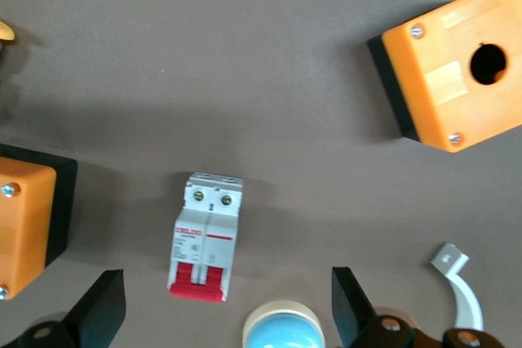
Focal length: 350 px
Q: Suppose the picture is drawn on a screen starting at its bottom row. Which shows up first, the circuit breaker or the light blue dome?
A: The light blue dome.
Q: If this photo were flipped horizontally, which side of the light blue dome would the circuit breaker appear on, left or right?
A: Right.
Q: If the arm slides the circuit breaker to the left in the image, does that move it toward or away from the light blue dome?
A: Away from.
